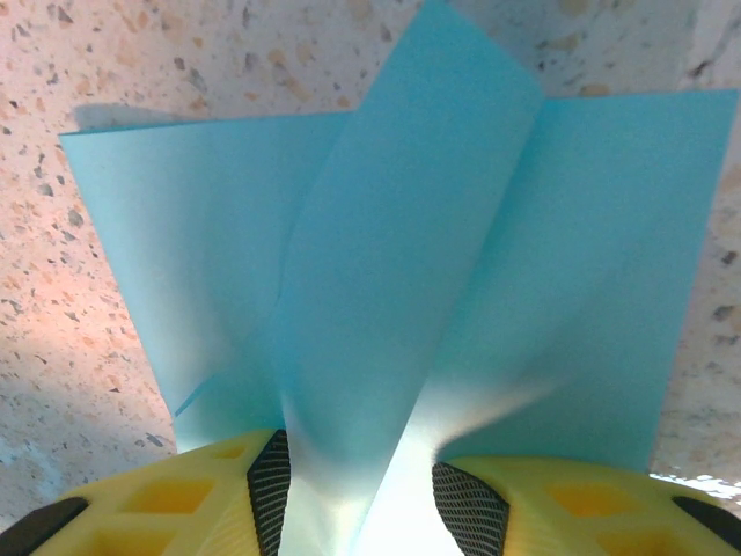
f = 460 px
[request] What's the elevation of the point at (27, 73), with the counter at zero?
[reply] It's 0.0 centimetres up.
